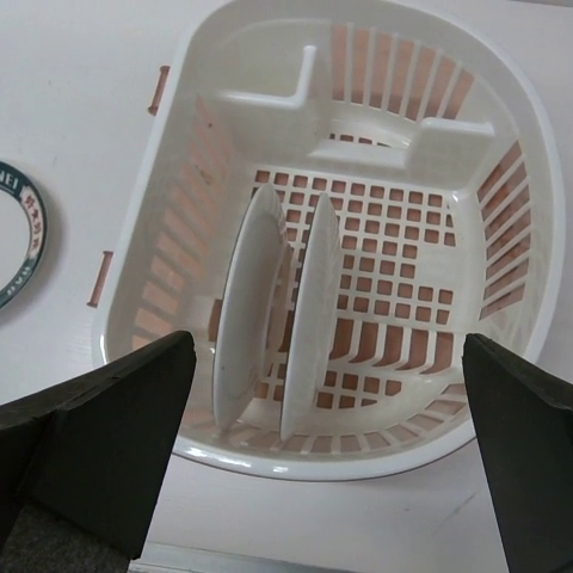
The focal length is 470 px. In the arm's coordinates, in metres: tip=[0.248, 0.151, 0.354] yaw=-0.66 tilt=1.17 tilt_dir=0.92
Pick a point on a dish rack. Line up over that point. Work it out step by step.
Dish rack: at (375, 106)
Where the gripper would land: (348, 399)
Error right in the picture ≈ 0.032 m
Error up in the picture ≈ 0.318 m
Picture right, in the arm's axes = (cos(yaw), sin(yaw)) = (cos(-0.66), sin(-0.66)) = (0.790, -0.613)
Picture up, in the arm's axes = (-sin(yaw), cos(yaw)) = (0.613, 0.790)
Move = error right × picture right + error up × picture up = 0.032 × (0.790, -0.613) + 0.318 × (0.613, 0.790) = (0.220, 0.232) m
Goal = tip + move = (0.248, 0.151) + (0.220, 0.232) = (0.468, 0.383) m
Length of the move = √(0.220² + 0.232²) = 0.320 m
Lined up before moving (within 0.02 m)? 0.320 ≥ 0.02, so no
